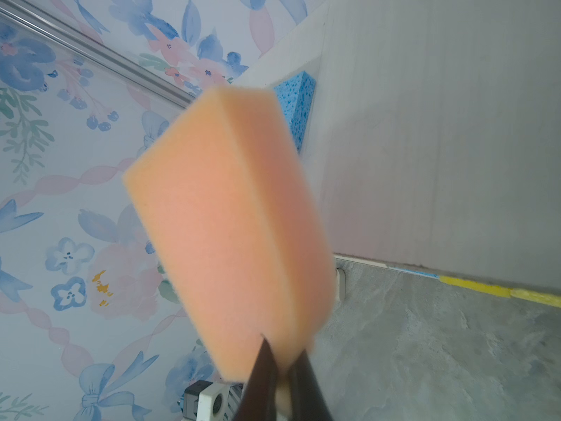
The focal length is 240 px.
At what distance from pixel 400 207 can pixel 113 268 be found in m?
0.62

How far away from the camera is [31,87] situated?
0.46m

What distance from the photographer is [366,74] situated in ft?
0.48

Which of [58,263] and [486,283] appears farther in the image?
[58,263]

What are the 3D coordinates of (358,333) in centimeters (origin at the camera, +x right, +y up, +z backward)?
(15.6, -23.1, -47.1)

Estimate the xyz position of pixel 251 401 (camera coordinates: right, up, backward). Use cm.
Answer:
(-0.7, -4.6, -6.1)

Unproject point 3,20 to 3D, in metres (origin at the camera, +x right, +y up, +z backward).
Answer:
(-0.511, 0.331, -0.440)

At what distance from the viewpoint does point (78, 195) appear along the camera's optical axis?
1.646 feet

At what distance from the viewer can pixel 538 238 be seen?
76 mm

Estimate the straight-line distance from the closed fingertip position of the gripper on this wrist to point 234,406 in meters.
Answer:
0.32

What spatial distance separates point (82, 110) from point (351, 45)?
593 millimetres

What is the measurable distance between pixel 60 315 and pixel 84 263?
101mm

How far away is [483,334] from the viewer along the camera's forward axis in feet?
1.09

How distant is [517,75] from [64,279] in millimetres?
686

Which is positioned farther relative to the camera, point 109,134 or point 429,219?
point 109,134

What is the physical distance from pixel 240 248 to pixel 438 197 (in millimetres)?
86

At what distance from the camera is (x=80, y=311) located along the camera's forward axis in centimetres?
50.1

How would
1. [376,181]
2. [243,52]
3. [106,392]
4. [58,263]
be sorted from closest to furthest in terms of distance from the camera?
[376,181] < [243,52] < [58,263] < [106,392]

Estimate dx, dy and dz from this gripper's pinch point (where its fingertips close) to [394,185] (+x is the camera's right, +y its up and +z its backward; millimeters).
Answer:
(57, 62, -23)

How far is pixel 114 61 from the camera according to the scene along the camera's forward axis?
20.60 inches

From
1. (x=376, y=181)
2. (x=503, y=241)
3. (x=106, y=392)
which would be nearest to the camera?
(x=503, y=241)

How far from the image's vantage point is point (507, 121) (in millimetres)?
89

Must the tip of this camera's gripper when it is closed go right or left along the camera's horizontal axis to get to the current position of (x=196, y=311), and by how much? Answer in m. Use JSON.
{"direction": "left", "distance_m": 0.035}

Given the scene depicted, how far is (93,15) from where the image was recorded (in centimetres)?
43.8

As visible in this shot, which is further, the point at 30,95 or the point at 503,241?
the point at 30,95

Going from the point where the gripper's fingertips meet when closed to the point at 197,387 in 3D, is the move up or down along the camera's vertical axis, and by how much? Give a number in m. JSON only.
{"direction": "down", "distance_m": 0.158}

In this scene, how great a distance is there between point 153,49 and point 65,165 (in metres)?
0.29
